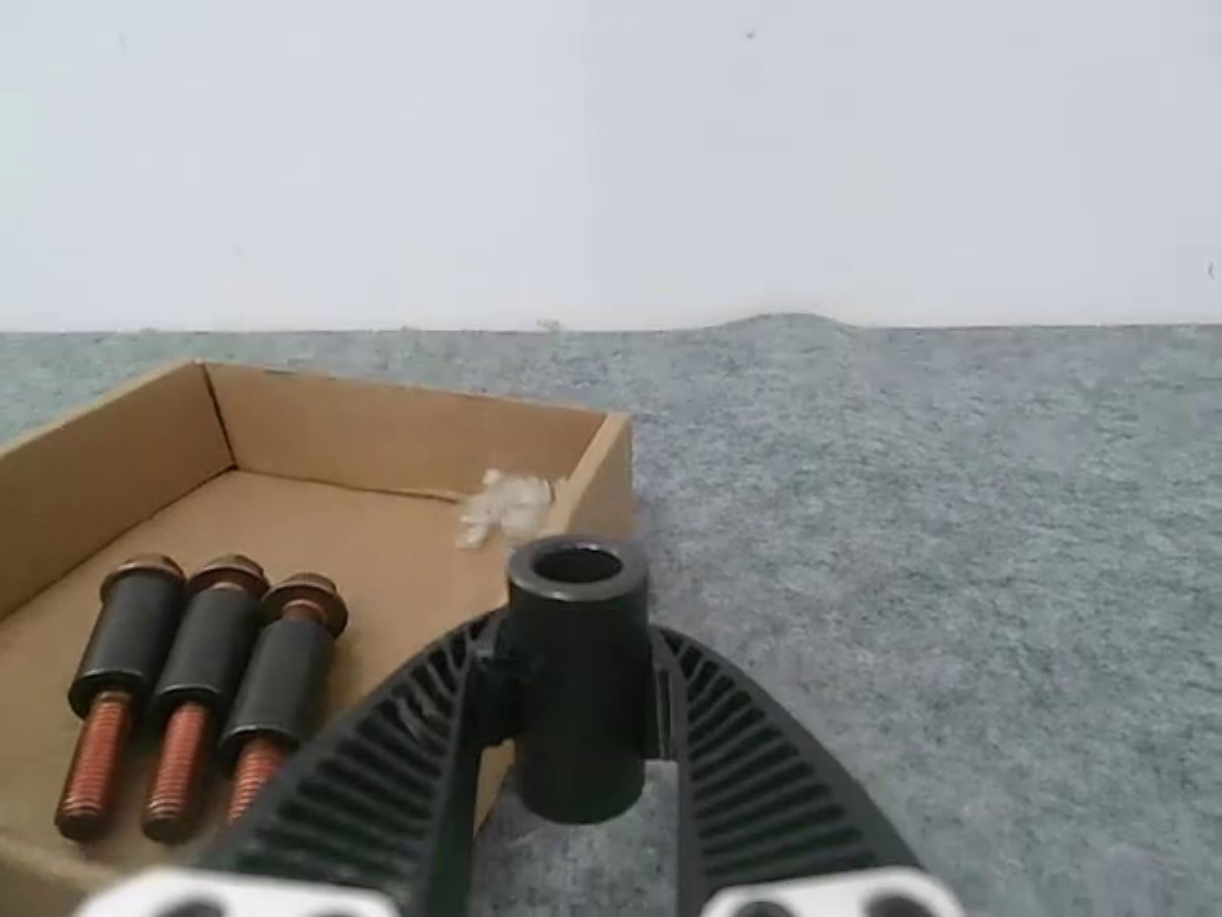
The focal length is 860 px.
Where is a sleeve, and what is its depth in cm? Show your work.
Position in the image: (577, 698)
Edges: (572, 537), (583, 823)
Size in the image = √((583 − 572)² + (823 − 537)²) = 286 px
Actual size ≈ 3.8 cm
Depth = focal length × actual size / size in the image = 860 × 3.8 / 286 = 11.4 cm
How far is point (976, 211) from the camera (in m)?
0.401
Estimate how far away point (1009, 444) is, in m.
0.314
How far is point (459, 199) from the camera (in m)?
0.397
